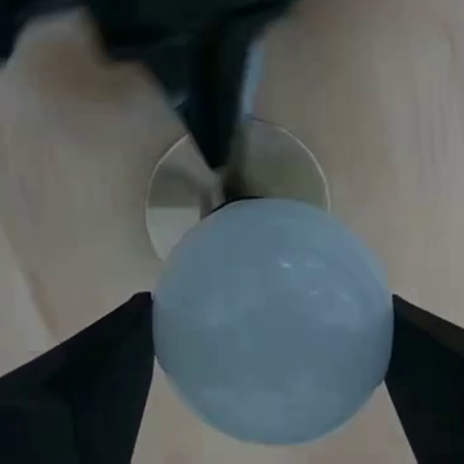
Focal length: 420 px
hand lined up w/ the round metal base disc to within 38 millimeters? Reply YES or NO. YES
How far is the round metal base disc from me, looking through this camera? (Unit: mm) Somewhere near 228 millimeters.
